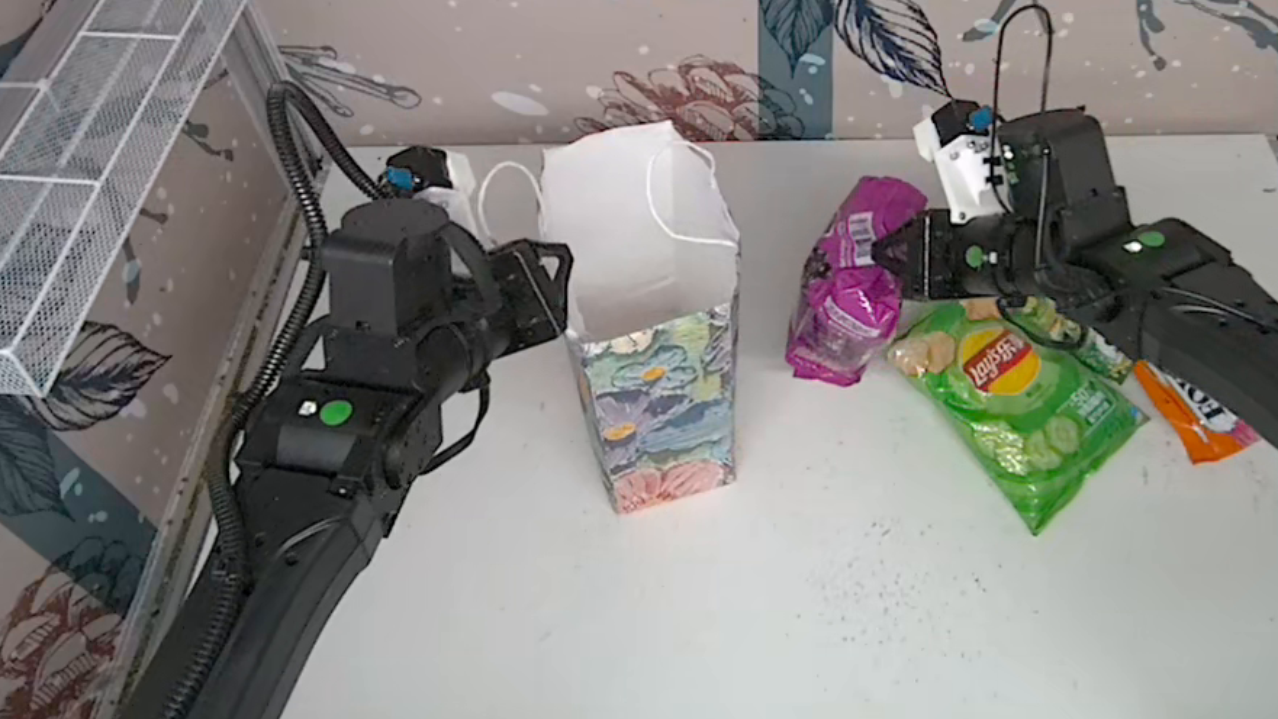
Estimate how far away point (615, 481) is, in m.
0.92
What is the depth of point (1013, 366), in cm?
96.9
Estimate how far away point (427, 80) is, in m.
1.20
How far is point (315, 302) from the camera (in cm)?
56.6
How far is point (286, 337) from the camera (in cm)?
56.6
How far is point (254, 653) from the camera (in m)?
0.45
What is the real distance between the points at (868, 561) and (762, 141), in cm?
53.3
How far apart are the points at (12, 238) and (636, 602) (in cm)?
54.9
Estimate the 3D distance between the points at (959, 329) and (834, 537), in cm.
22.1
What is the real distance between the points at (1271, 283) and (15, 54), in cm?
117.0
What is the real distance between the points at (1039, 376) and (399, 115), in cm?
77.6
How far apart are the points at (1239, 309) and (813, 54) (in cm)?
67.7
